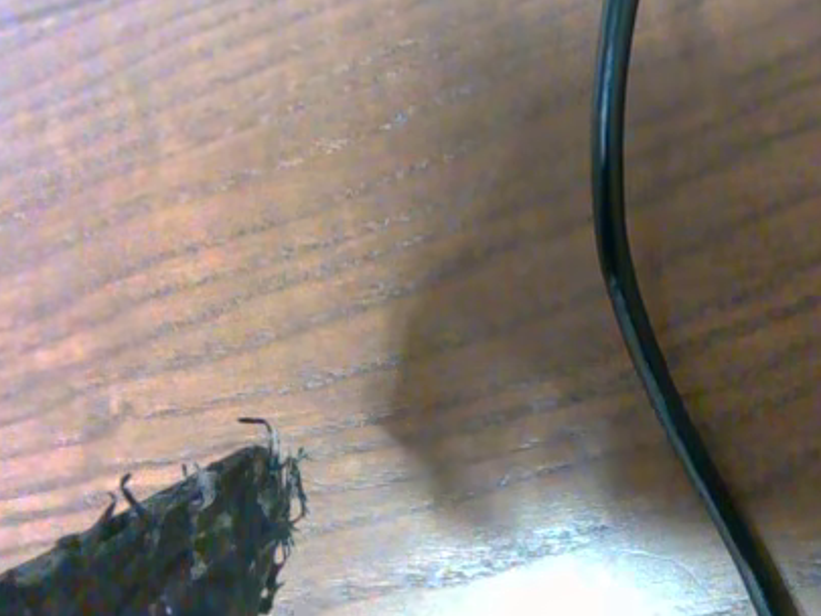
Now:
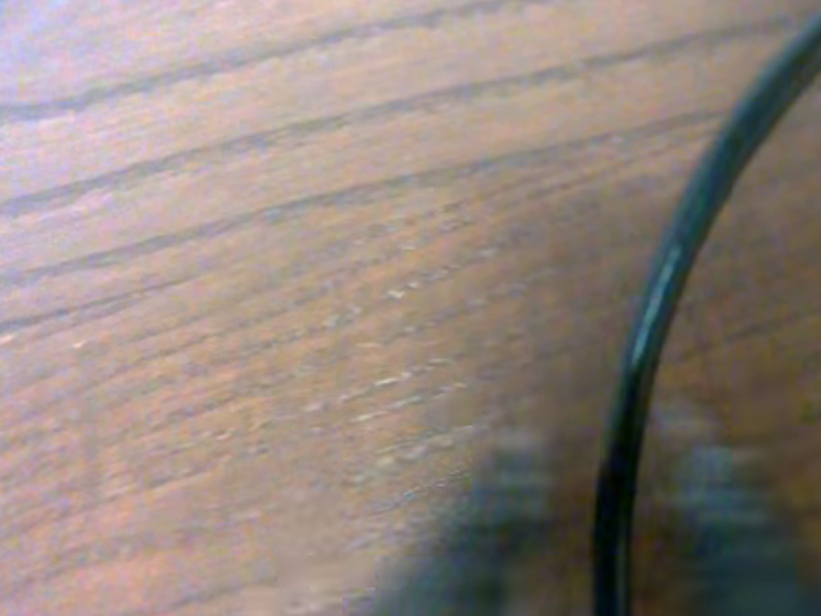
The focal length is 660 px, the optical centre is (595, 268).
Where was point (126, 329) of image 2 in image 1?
[163, 8]
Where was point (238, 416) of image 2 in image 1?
[275, 80]
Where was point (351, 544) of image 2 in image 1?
[383, 179]
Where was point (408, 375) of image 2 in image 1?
[428, 37]
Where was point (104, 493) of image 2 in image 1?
[162, 151]
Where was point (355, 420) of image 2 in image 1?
[382, 77]
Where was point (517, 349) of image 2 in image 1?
[527, 9]
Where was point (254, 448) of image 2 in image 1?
[292, 106]
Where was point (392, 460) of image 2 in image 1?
[416, 110]
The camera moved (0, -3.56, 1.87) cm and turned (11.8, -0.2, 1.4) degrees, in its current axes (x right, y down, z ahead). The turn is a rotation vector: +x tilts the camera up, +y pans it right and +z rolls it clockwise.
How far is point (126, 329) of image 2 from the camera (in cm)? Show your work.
Same point in image 1: (163, 8)
Lens distortion: small
Without the rotation = (163, 8) rotated by (-11.8, 0.2, -1.4) degrees = (185, 165)
Parallax in y = 165 - 329 = -164 px
Pixels from centre = 165 - 268 = -103 px
Depth = (focal length · move down - pixels from centre · move ahead) / parallax = (660 · (-3.56) - (-103) · 1.87) / (-164) = (-2349.6 - (-192.61)) / (-164) = -2156.99 / (-164) = 13.2 cm
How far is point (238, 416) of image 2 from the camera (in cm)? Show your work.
Same point in image 1: (275, 80)
Lens distortion: small
Without the rotation = (275, 80) rotated by (-11.8, 0.2, -1.4) degrees = (286, 228)
Parallax in y = 228 - 416 = -188 px
Pixels from centre = 228 - 268 = -40 px
Depth = (focal length · move down - pixels from centre · move ahead) / parallax = (660 · (-3.56) - (-40) · 1.87) / (-188) = (-2349.6 - (-74.8)) / (-188) = -2274.8 / (-188) = 12.1 cm
